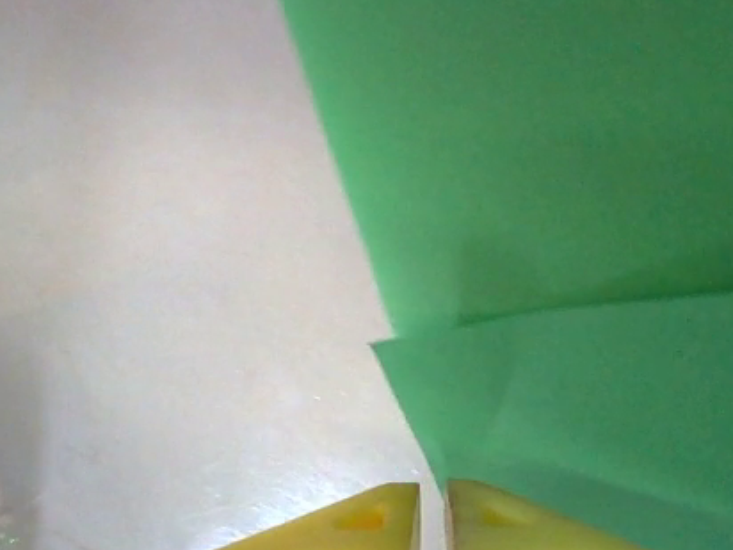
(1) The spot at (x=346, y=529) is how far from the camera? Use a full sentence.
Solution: From the lens, the spot at (x=346, y=529) is about 0.077 m away.
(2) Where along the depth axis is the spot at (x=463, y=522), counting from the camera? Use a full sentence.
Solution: Looking through the camera, the spot at (x=463, y=522) is about 0.078 m away.
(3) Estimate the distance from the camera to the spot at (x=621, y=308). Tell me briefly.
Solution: The spot at (x=621, y=308) is at a depth of 0.094 m.
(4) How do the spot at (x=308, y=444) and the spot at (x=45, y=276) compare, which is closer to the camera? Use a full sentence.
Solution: Of the spot at (x=308, y=444) and the spot at (x=45, y=276), the shallower in depth is the spot at (x=308, y=444).
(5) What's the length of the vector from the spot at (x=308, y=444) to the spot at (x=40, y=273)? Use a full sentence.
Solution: Measured in 3D, the distance from the spot at (x=308, y=444) to the spot at (x=40, y=273) is 0.102 m.
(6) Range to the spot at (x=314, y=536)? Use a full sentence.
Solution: The estimated depth of the spot at (x=314, y=536) from the camera is 0.076 m.
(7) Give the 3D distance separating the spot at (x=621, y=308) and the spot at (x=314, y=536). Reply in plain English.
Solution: Straight-line distance, the spot at (x=621, y=308) to the spot at (x=314, y=536): 0.050 m.
